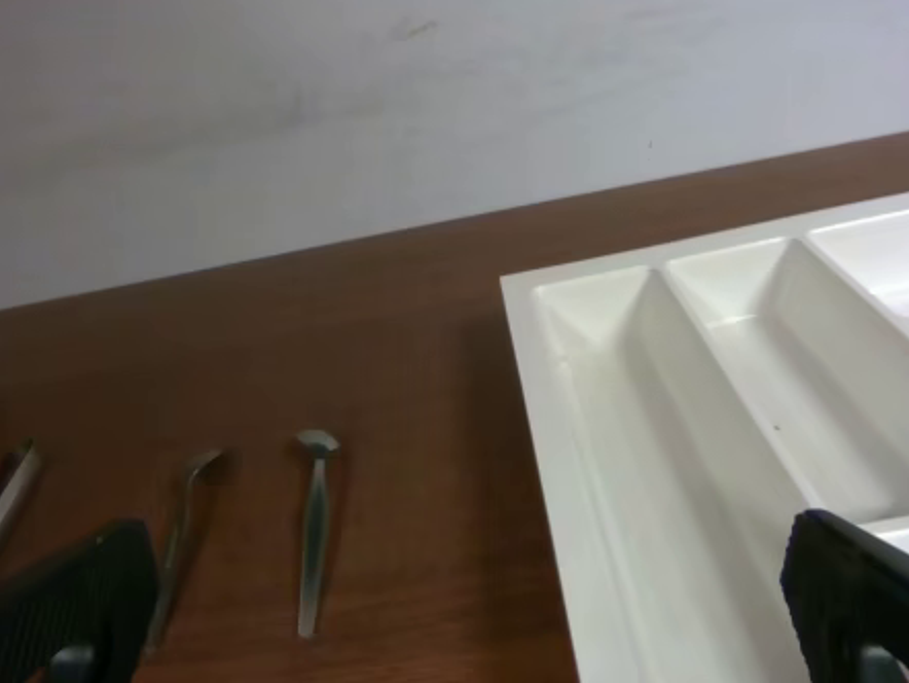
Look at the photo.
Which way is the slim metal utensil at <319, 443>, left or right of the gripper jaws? left
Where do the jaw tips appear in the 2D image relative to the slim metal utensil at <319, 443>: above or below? below
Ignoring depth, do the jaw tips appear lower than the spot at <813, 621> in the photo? no
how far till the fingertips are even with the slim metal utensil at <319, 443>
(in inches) 9.6
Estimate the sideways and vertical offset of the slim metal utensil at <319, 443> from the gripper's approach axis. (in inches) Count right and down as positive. [-3.6, 6.5]
